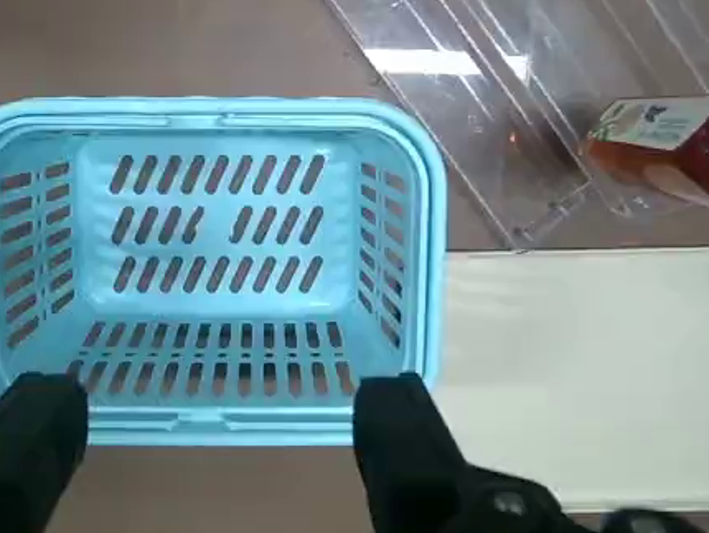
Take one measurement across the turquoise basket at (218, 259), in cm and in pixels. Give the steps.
Real size ~ 23.2 cm
Opposite edges: (197, 98), (197, 444)
Size in the image = 444 - 98 = 346 px
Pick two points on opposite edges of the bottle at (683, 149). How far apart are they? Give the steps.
Real size ~ 6.5 cm
Opposite edges: (683, 98), (683, 198)
Size in the image = 198 - 98 = 100 px
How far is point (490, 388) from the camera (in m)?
0.614
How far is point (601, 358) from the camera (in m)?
0.609
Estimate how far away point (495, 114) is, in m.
0.579
